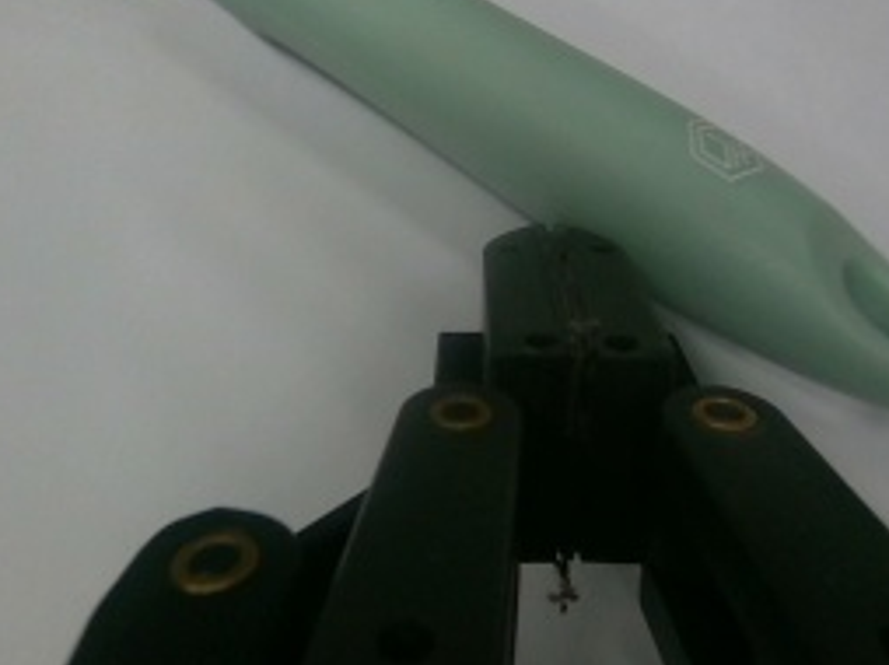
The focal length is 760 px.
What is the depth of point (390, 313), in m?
0.12
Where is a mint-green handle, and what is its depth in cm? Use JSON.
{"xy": [554, 138], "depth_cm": 8.9}
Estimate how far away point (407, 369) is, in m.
0.11
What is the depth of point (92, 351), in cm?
11.2
